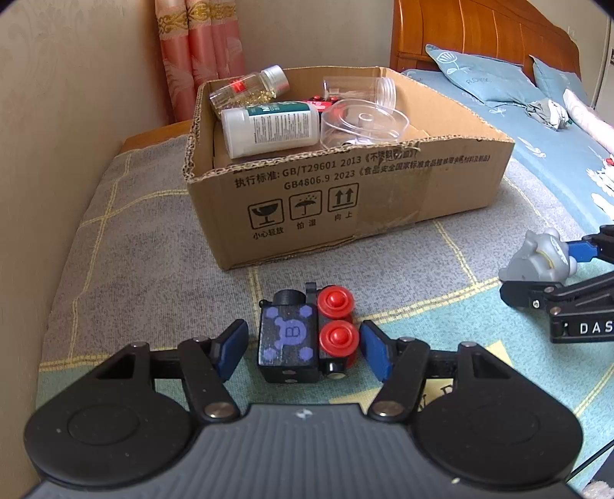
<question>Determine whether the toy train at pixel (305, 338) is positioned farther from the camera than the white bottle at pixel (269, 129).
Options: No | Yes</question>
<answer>No</answer>
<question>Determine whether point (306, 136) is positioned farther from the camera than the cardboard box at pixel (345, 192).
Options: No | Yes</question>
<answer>Yes</answer>
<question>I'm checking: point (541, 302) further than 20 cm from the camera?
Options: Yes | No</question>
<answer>No</answer>
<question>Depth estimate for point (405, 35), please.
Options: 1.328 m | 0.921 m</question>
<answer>0.921 m</answer>
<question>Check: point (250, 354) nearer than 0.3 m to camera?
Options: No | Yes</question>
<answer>Yes</answer>
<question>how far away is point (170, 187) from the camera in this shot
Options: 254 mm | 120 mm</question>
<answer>254 mm</answer>
